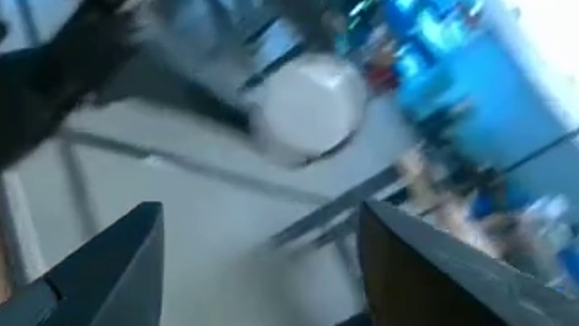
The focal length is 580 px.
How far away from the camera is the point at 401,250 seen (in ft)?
0.298

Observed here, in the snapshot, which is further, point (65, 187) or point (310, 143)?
point (65, 187)

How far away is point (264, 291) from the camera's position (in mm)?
2712

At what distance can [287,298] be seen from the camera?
2846 mm

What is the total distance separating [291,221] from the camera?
3.321m

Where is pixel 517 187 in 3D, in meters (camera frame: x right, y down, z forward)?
(1.427, 0.152, 3.877)

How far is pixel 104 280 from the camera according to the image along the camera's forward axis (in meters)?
0.071

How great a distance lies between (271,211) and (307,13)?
3.078m

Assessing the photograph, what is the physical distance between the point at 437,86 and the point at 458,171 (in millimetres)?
591

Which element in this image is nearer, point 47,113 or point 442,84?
point 47,113

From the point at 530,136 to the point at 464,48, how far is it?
2.260 feet

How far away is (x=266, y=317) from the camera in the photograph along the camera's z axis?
259.8 cm

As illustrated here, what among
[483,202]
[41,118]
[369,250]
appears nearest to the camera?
[369,250]

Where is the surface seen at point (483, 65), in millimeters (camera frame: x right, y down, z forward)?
(1241, -639, 3897)

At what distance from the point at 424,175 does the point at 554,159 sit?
1533mm

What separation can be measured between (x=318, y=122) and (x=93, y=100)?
70 millimetres

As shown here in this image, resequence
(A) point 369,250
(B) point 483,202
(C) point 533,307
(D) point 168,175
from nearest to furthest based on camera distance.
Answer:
(C) point 533,307
(A) point 369,250
(D) point 168,175
(B) point 483,202

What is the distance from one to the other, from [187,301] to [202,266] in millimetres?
233

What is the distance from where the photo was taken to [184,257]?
7.691 feet

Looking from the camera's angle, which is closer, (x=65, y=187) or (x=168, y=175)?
(x=65, y=187)

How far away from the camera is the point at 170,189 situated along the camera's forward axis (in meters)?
2.535

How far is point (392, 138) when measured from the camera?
402.0 cm

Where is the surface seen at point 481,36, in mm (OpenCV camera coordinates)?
(1235, -826, 3899)
